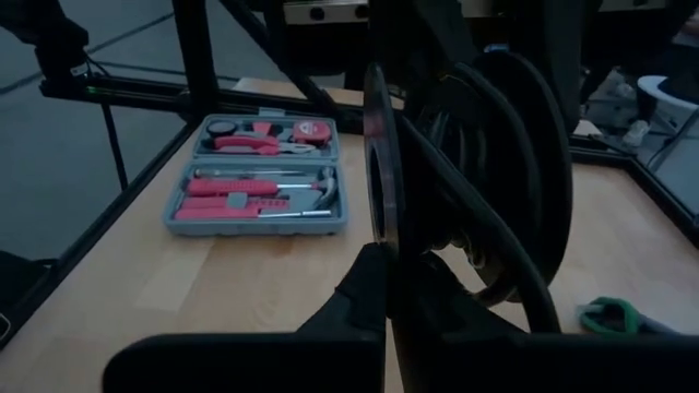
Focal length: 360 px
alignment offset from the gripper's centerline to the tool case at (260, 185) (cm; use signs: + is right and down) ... [-12.7, 8.5]
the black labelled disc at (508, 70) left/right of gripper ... right
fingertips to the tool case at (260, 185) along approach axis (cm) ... 32.5
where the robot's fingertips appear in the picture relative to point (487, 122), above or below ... below
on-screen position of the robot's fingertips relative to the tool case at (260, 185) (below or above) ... below
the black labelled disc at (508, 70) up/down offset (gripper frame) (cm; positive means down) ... -5.4
